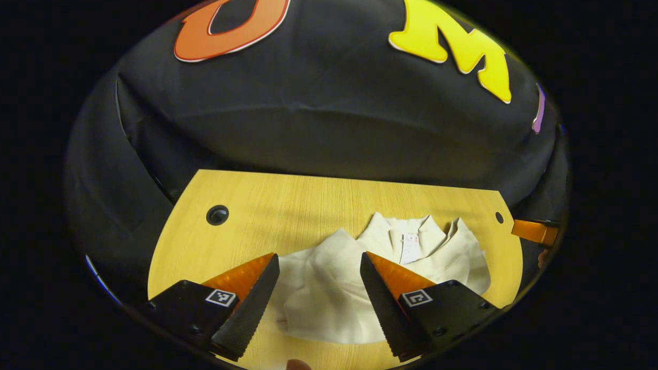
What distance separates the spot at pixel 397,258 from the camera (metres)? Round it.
0.23 metres
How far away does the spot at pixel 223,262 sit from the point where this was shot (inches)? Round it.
8 inches
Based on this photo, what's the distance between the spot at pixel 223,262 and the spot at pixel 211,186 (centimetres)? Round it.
20 centimetres
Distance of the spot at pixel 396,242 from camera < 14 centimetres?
no
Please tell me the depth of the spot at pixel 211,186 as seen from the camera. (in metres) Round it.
0.32 metres
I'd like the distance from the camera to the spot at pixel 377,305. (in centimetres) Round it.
9 centimetres
